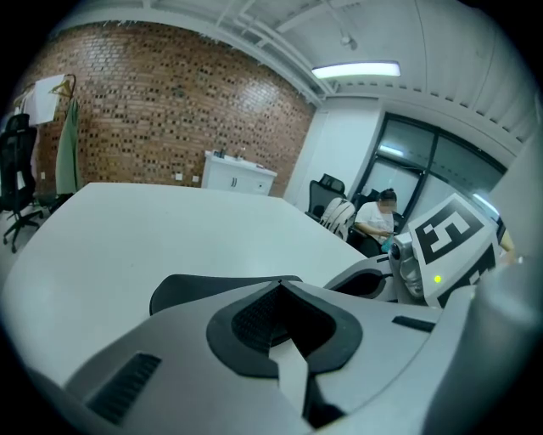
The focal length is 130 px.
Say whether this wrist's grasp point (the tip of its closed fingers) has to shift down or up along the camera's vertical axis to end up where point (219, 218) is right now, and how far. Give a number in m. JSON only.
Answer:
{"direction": "up", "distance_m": 0.052}

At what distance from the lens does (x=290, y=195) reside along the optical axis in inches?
108.02

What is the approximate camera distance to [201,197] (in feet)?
1.161

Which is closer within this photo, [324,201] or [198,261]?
[198,261]

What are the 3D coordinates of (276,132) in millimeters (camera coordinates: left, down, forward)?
(8, -1514, 2013)

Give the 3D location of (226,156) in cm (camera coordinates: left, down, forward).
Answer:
(75.2, -91.8, 173.9)

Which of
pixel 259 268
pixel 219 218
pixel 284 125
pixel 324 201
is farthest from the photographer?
pixel 284 125

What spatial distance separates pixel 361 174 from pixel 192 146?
8.337 ft

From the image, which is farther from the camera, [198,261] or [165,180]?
[165,180]

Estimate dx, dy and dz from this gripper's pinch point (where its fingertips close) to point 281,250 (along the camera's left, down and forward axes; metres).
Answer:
(-0.002, 0.016, 0.164)

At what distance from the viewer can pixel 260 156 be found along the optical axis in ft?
6.912

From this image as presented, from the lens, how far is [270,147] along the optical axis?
6.917ft

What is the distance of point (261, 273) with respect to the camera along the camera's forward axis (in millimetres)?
201

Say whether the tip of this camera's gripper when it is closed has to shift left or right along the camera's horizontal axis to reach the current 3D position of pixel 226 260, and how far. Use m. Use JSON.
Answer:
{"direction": "left", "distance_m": 0.090}

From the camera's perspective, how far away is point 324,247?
1.135 feet

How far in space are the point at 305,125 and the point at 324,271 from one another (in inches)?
112.73

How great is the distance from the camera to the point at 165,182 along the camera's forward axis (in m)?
1.411

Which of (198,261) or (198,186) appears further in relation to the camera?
(198,186)

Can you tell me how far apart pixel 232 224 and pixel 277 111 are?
2.362m

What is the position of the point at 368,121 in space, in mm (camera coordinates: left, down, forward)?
(-1448, -1532, 1476)

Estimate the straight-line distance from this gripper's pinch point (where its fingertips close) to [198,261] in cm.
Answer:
14.3

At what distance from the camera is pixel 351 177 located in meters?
1.785

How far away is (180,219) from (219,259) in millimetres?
137

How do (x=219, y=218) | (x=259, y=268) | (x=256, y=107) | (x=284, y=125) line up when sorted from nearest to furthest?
(x=259, y=268) → (x=219, y=218) → (x=256, y=107) → (x=284, y=125)

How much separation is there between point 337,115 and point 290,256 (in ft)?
9.024

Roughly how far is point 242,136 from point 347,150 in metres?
1.684

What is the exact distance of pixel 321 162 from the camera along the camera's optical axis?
2164 mm
